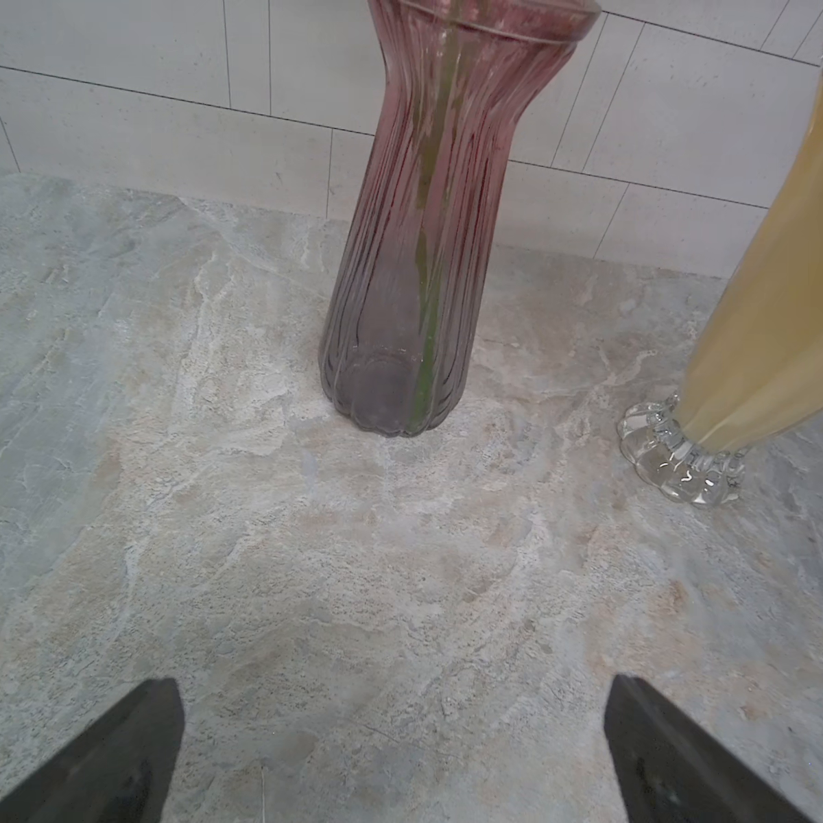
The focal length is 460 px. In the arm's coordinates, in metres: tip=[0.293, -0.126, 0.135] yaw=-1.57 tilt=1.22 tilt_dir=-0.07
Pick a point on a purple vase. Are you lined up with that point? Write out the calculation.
Purple vase: at (471, 55)
Going straight down, the gripper lands at: (339, 786)
Offset right in the image ~ 0.017 m
Offset up in the image ~ 0.197 m
Image right, in the arm's axes = (cos(yaw), sin(yaw)) = (cos(-1.57), sin(-1.57)) = (0.001, -1.000)
Image up, in the arm's axes = (-sin(yaw), cos(yaw)) = (1.000, 0.001)
Move = offset right * image right + offset up * image up = 0.017 * (0.001, -1.000) + 0.197 * (1.000, 0.001) = (0.197, -0.017) m
New position = tip + move = (0.293, -0.126) + (0.197, -0.017) = (0.490, -0.143) m
Distance to move = sqrt(0.197**2 + (-0.017)**2) = 0.198 m
Lined up (within 0.02 m)? 0.198 >= 0.02, so no
